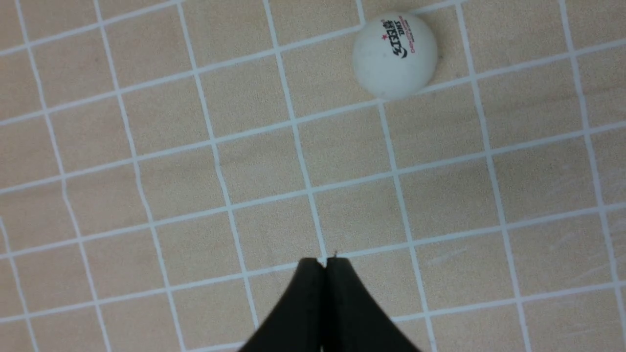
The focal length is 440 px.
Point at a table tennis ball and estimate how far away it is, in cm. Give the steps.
Position in the image: (394, 54)
Edge pixels: (352, 55), (437, 55)
Span in the image = 437 - 352 = 85 px
Real span: about 3.8 cm
Distance = focal length * real span / span in the image = 440 * 3.8 / 85 = 19.7 cm
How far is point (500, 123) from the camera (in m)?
0.23
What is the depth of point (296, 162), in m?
0.24
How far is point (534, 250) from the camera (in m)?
0.23
